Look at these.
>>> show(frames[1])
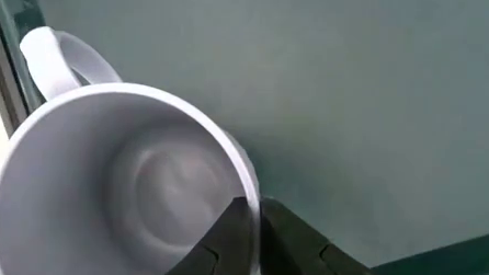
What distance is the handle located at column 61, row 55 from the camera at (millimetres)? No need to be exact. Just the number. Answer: 104
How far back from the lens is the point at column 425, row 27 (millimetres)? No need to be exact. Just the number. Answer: 215
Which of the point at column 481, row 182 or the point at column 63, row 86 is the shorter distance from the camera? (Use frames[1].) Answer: point at column 63, row 86
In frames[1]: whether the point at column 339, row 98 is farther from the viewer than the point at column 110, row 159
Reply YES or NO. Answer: YES
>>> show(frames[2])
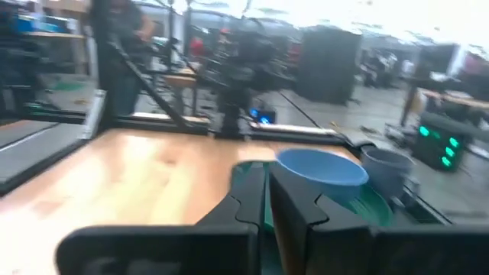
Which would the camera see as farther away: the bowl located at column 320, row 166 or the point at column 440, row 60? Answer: point at column 440, row 60
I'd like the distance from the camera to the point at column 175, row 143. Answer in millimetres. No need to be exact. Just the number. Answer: 654
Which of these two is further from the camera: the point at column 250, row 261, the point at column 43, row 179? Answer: point at column 43, row 179
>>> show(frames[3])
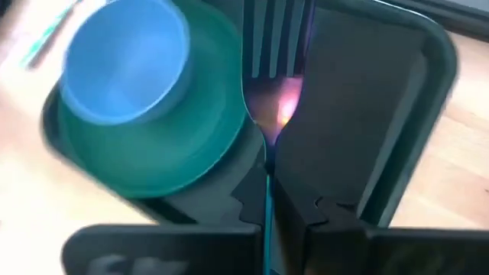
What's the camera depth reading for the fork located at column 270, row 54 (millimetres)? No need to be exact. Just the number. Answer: 99
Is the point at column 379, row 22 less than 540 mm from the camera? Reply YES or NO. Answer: YES
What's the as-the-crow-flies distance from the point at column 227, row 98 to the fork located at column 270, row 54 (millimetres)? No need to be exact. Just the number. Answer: 210
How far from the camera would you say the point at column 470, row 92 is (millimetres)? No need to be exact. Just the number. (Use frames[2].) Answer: 3185
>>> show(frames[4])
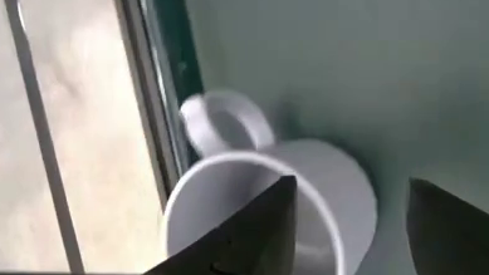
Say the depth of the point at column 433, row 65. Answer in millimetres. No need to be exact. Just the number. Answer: 213
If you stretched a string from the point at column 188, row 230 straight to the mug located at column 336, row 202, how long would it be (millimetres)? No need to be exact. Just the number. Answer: 72
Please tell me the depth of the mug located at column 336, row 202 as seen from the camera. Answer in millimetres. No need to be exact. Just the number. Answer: 177
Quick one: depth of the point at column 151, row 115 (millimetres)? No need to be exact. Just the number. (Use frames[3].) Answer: 254
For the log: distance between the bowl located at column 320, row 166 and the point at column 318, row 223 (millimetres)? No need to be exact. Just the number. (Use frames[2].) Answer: 436
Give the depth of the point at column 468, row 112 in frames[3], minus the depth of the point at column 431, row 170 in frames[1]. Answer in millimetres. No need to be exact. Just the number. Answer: 55
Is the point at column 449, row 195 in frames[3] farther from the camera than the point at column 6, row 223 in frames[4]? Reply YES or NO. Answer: NO
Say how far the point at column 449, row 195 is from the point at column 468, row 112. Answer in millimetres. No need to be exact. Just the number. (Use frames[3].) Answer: 92
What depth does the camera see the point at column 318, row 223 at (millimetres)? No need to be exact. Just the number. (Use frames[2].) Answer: 61
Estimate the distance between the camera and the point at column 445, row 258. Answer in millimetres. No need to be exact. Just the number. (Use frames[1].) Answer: 200
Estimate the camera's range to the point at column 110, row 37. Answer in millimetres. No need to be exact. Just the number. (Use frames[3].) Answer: 300
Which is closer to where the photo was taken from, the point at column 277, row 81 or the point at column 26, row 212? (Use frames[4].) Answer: point at column 277, row 81
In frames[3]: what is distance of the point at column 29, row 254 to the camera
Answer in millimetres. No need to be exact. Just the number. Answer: 329
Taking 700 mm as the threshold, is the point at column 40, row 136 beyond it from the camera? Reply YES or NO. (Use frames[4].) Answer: YES
